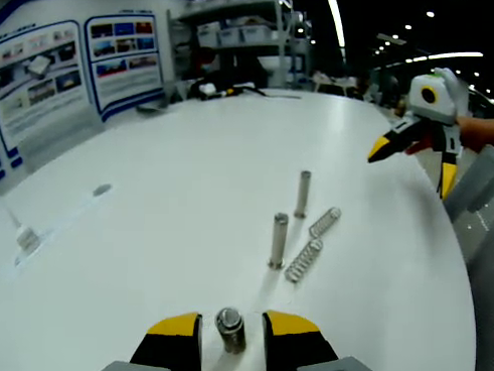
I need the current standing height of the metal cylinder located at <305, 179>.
In this pose, the height of the metal cylinder located at <305, 179> is 2.2 inches.
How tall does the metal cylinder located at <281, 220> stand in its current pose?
As it sits, the metal cylinder located at <281, 220> is 2.3 inches tall.
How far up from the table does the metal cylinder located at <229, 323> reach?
The metal cylinder located at <229, 323> rises 2.2 inches from the table.
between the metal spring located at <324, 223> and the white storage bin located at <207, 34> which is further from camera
Ranking the metal spring located at <324, 223> and the white storage bin located at <207, 34> by depth, the farther comes out as the white storage bin.
